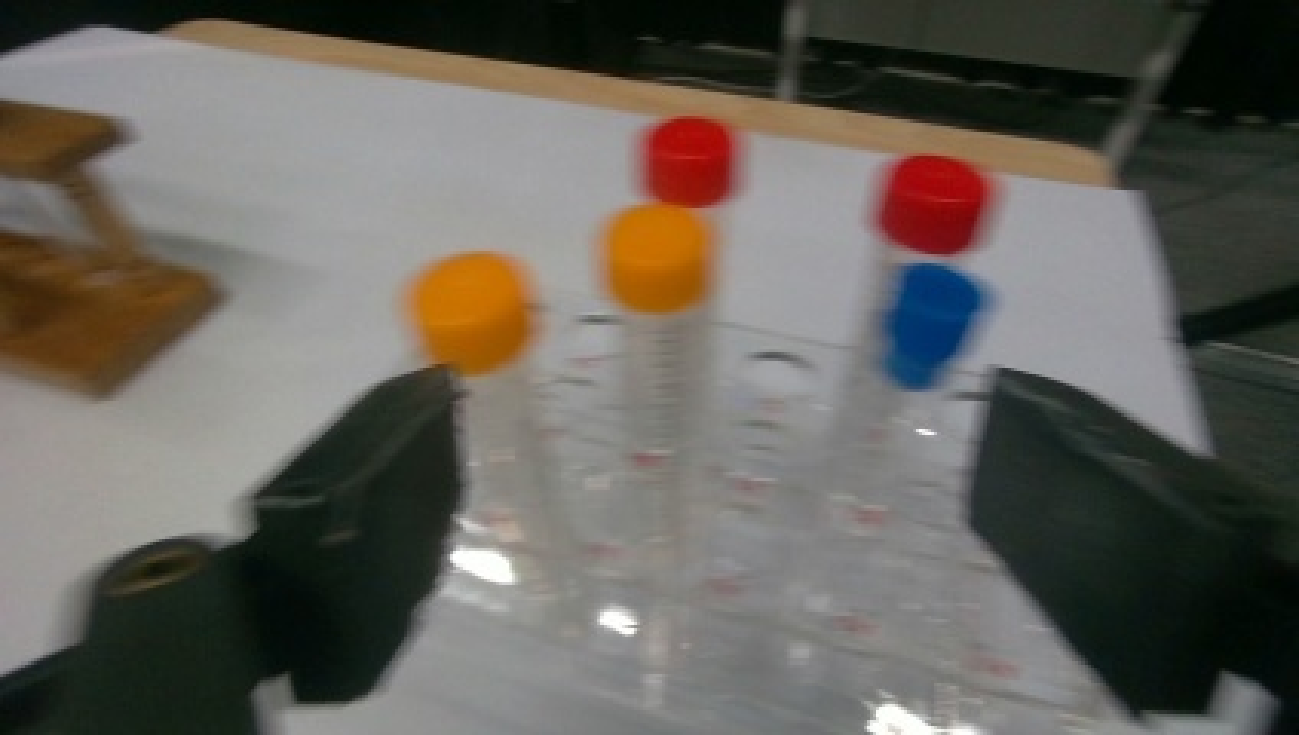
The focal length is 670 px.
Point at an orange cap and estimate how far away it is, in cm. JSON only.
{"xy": [470, 292], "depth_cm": 10.7}
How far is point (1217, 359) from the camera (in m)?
1.12
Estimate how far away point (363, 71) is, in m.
0.49
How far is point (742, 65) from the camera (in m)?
2.07
